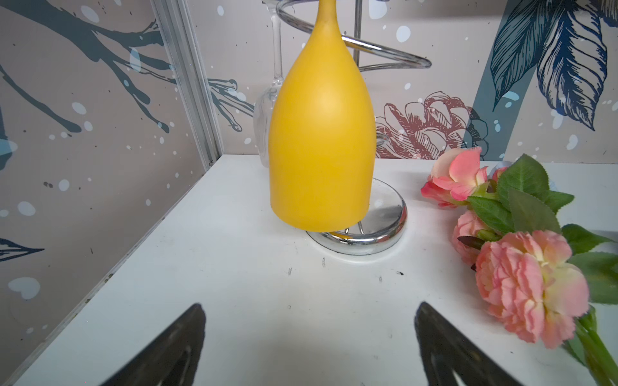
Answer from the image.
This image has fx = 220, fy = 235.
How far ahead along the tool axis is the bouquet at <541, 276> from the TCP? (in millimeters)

51

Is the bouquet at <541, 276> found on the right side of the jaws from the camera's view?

Yes.

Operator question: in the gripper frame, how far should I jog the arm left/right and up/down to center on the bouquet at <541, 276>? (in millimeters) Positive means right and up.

170, -36

